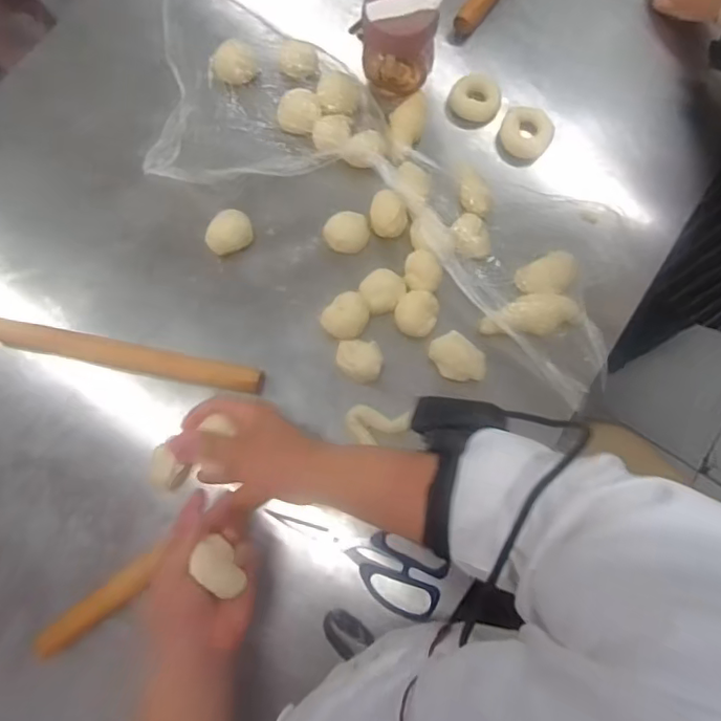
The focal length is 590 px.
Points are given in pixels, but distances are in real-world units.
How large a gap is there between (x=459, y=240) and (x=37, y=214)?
489 mm

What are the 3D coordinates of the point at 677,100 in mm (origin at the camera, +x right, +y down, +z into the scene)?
(388, -318, 724)

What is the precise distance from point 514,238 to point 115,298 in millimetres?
455

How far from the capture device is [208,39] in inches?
29.58

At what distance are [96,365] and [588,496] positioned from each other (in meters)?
0.518

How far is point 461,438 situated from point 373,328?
248 millimetres

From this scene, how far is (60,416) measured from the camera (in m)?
0.628

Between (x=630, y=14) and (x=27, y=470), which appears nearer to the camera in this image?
(x=27, y=470)

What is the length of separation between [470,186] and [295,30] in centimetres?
35.1

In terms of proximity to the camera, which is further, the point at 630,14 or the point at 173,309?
the point at 630,14

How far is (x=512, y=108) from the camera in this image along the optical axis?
0.701 metres

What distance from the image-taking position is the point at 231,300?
2.202ft

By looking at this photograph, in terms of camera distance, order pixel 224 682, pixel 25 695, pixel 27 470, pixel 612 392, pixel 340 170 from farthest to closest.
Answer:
pixel 612 392
pixel 340 170
pixel 27 470
pixel 25 695
pixel 224 682

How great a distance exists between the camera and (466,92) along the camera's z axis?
27.80 inches

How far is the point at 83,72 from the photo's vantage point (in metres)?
0.790

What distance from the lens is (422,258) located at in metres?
0.638

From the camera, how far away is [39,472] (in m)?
0.614

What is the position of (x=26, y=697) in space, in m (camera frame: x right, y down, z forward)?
(-0.302, 0.305, 0.536)

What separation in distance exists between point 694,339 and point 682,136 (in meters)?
0.785

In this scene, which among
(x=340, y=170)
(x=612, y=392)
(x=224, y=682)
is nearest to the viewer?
(x=224, y=682)

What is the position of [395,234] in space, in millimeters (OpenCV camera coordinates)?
(39, -142, 664)

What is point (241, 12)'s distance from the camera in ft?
2.568

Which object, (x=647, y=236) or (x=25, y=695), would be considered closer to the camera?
(x=25, y=695)
